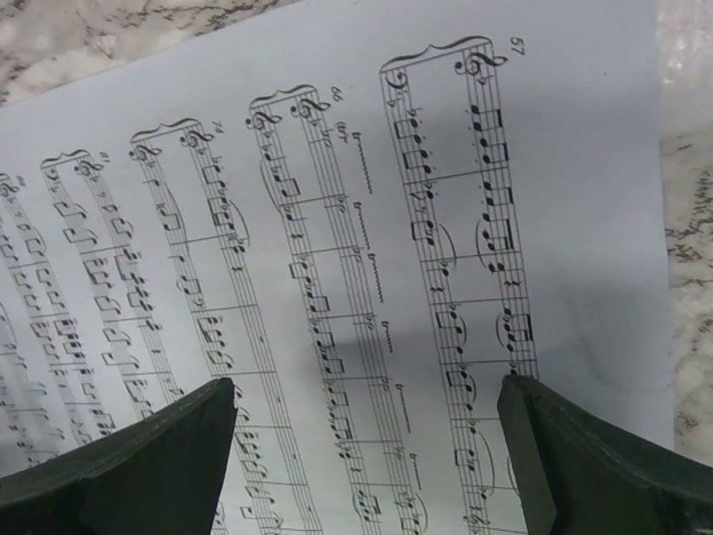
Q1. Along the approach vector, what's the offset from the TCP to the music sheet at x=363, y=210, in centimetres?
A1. 3.9 cm

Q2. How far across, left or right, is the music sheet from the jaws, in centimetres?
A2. left 0.2 cm

